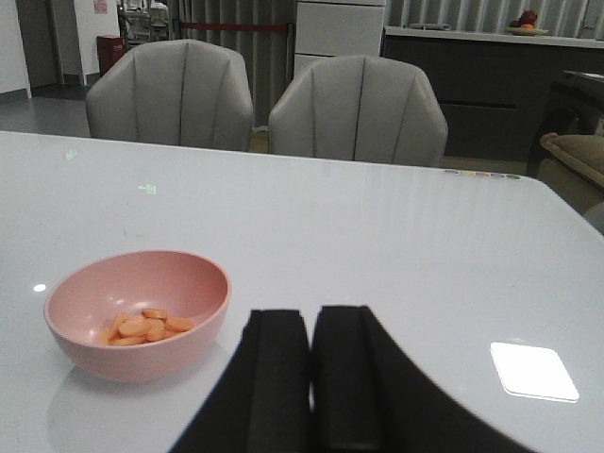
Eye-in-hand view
Ranking the point at (369, 282) and the point at (179, 134) by depth, the farther comes out as the point at (179, 134).
In camera coordinates, the point at (375, 411) has a depth of three inches.
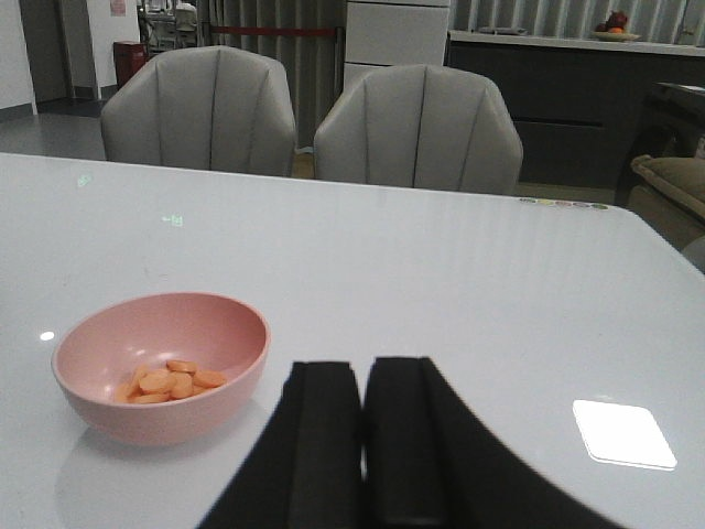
Ranking the point at (268, 154) and the point at (438, 376) by depth, the farther comes out as the point at (268, 154).
In camera coordinates, the point at (181, 299) has a depth of seventeen inches.
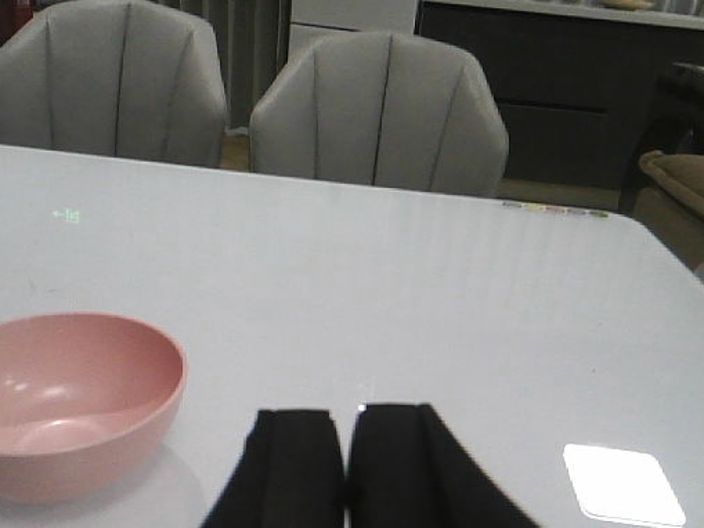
Ranking the point at (382, 161) and the point at (376, 407) by depth, the farther comes out as the point at (382, 161).
In camera coordinates, the point at (150, 58) has a depth of fifty-three inches.
